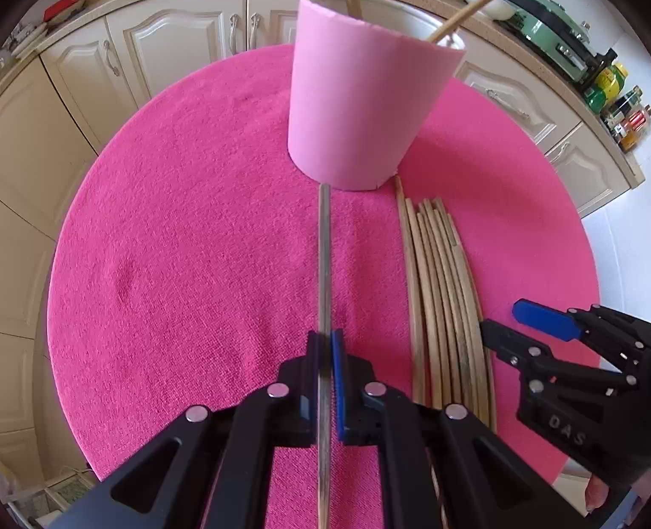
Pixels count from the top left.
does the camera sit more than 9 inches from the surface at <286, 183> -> No
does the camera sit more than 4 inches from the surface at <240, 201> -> Yes
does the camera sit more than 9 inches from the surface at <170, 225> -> No
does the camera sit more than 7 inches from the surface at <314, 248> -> No
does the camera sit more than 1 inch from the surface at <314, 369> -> Yes
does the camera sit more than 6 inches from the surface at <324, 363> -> No
